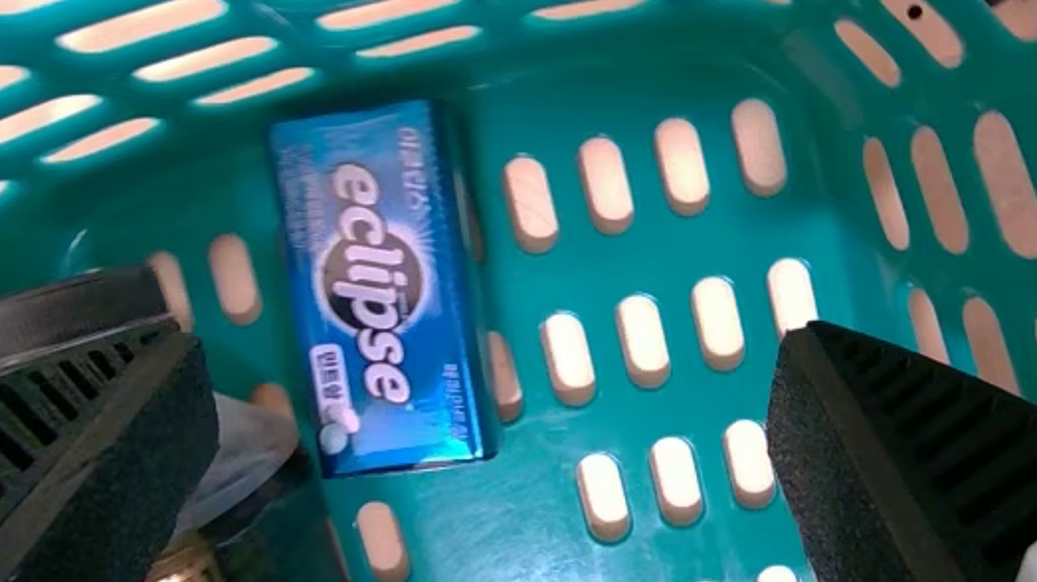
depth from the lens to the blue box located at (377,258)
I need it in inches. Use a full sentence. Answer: From the viewpoint of this photo, the blue box located at (377,258) is 6.4 inches away.
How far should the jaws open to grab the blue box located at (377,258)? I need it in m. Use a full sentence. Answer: From the image, the width of the blue box located at (377,258) is estimated at 0.037 metres.
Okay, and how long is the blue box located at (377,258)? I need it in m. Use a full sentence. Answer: In the real world, the longest dimension of the blue box located at (377,258) is about 0.075 metres.
